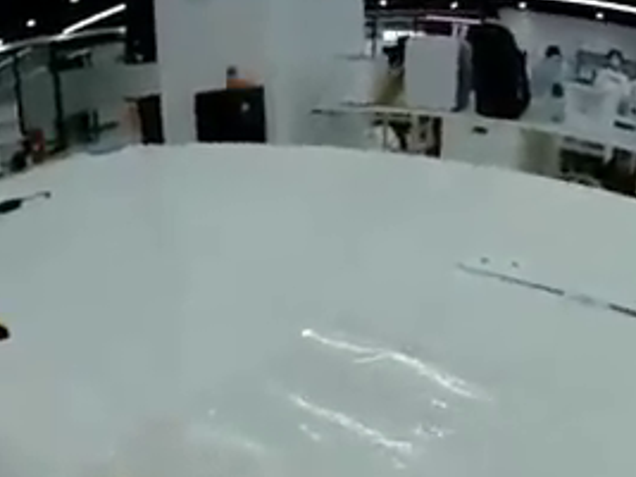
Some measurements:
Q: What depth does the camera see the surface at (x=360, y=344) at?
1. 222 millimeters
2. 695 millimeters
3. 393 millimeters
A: 3
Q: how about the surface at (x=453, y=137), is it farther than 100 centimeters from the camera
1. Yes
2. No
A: 1
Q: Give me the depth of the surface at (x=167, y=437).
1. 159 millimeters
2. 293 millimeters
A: 2
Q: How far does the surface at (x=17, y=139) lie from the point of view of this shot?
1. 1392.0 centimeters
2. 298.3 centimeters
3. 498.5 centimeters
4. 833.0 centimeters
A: 3
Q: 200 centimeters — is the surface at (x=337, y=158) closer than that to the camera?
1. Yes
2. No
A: 1
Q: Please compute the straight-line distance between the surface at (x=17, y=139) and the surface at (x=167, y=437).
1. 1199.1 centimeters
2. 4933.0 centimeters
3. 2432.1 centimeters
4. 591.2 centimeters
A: 4
